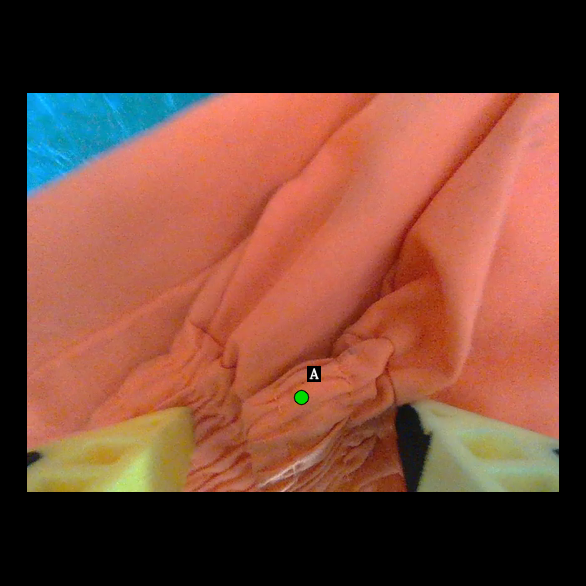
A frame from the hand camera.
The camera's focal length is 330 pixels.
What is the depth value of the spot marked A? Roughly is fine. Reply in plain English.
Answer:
Its depth is about 9 centimeters.
